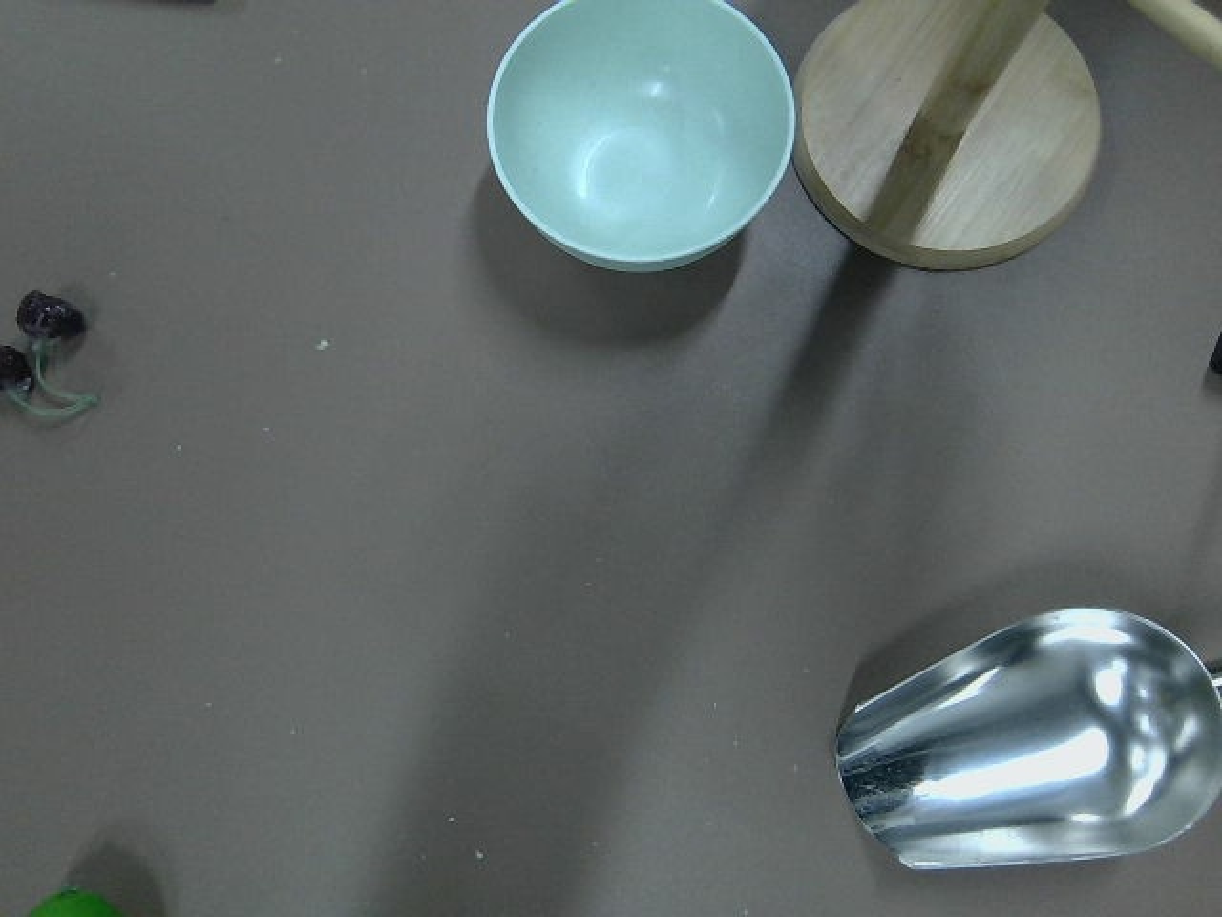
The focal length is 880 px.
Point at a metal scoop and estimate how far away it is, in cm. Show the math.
Pixel: (1062, 740)
Endpoints: (1021, 621), (1039, 861)
Span in pixels = √((1039 − 1021)² + (861 − 621)²) = 241 px
Real span ≈ 9.9 cm
Depth = focal length × real span ÷ span in pixels = 880 × 9.9 ÷ 241 = 36.1 cm
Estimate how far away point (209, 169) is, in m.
0.449
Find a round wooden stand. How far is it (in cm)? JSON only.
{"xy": [948, 144], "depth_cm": 42.5}
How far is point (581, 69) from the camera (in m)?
0.418
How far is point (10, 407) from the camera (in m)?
0.430
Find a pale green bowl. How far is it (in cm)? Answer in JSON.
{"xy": [642, 113], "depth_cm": 43.3}
